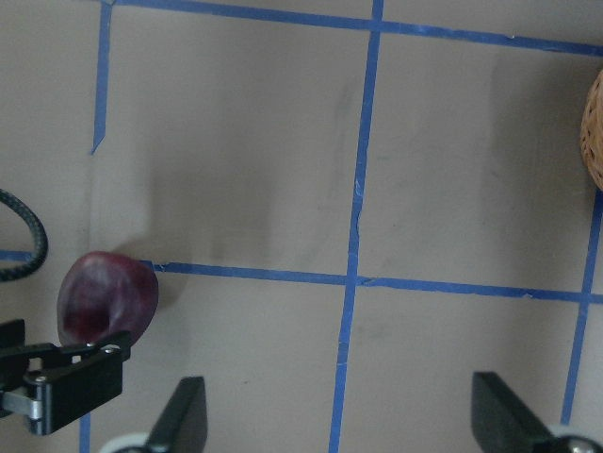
The gripper must shift which way to line up with the maroon apple, left or right?
left
distance from camera to the maroon apple? Measure in centimetres. Roughly is fine.
36 cm
